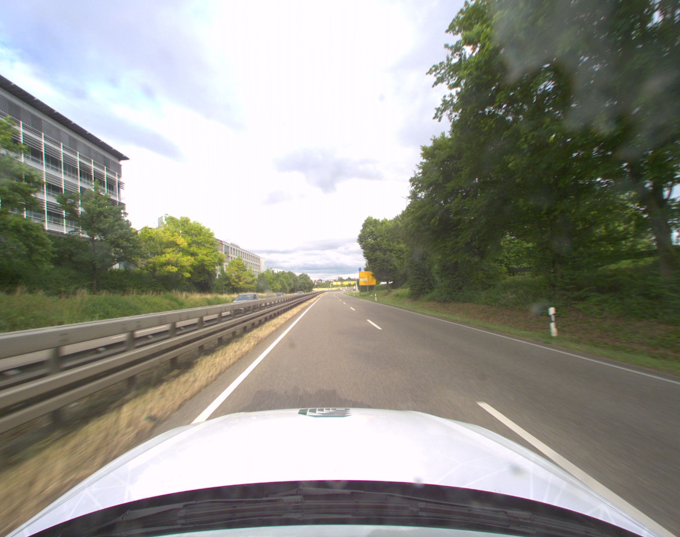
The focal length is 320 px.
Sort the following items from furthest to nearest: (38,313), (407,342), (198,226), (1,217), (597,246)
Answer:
(198,226) → (1,217) → (38,313) → (597,246) → (407,342)

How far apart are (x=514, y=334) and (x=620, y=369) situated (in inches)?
187

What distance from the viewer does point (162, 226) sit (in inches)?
1620

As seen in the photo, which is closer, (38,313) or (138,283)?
(38,313)

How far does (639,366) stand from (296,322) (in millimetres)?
11518

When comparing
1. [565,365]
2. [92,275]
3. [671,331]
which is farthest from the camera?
[92,275]

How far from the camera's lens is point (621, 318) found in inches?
464

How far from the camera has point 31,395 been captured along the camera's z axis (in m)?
2.47

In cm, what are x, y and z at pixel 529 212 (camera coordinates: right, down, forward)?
(924, -265, 1641)

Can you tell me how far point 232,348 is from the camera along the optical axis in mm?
7717

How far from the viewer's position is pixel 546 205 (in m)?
13.8

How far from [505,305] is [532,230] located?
14.9 ft

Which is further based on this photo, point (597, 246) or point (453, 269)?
point (453, 269)

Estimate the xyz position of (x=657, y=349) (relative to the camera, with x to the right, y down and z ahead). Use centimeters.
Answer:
(886, 226, 936)

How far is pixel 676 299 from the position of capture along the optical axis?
33.2ft

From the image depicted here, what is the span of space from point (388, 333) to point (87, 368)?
894 cm

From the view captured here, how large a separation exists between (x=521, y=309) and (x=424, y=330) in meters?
9.04

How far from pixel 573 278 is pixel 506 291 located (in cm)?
581

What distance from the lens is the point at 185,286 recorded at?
45.3 meters

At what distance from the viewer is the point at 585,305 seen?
13.9 m

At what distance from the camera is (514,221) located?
750 inches

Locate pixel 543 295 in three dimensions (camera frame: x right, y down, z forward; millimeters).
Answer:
(9901, 1344, 16149)

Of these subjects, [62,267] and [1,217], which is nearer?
[1,217]
